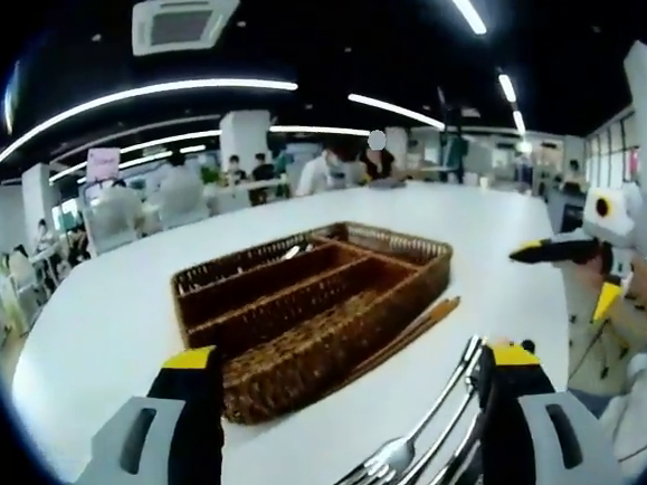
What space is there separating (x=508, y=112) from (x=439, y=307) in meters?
5.29

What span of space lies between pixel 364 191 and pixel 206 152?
3.65 m

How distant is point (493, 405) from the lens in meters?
0.06

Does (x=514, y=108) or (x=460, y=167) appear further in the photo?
(x=514, y=108)

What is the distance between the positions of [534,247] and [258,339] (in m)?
0.34

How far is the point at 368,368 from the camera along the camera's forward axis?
18.7 centimetres

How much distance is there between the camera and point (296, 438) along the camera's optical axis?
12.5 cm

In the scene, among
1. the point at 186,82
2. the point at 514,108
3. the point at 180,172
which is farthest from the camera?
the point at 514,108

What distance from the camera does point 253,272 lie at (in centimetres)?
30.4

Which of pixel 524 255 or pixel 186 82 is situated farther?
pixel 186 82

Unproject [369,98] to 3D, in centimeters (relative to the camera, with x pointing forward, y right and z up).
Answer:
(360.7, 76.9, 255.5)

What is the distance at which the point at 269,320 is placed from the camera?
233mm

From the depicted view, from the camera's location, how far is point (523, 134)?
9.958ft

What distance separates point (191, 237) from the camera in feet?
2.26

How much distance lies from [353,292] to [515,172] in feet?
16.38

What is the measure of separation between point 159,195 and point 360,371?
221.9cm

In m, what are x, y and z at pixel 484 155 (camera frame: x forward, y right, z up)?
(3.707, 3.160, 1.767)

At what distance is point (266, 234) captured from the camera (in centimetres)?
63.4

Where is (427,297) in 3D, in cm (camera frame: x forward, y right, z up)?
(26.4, 12.6, -6.7)

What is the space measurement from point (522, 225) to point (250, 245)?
0.78 metres

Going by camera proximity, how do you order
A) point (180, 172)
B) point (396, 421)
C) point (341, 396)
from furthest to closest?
point (180, 172)
point (341, 396)
point (396, 421)

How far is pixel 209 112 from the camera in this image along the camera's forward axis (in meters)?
3.35

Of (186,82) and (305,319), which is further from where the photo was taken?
(186,82)
